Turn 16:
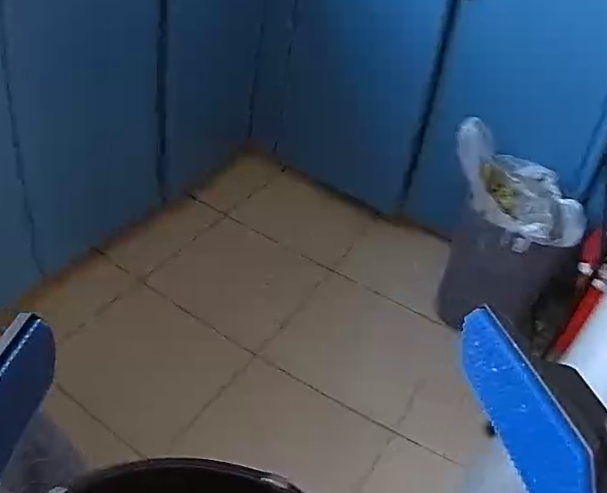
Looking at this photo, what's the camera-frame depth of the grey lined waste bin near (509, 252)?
Around 0.977 meters.
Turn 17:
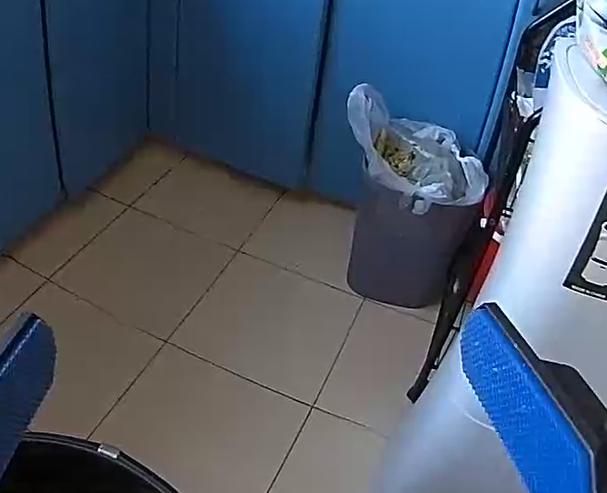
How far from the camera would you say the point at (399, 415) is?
Around 0.969 meters.
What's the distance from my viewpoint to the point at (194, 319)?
Around 1.067 meters.
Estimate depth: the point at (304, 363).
Around 1.030 meters.
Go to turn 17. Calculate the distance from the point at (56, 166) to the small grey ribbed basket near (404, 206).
Around 0.749 meters.
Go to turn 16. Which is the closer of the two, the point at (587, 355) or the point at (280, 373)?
The point at (587, 355).
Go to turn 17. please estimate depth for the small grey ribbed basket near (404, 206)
Around 0.985 meters.
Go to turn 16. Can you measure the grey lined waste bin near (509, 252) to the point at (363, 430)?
Around 0.415 meters.
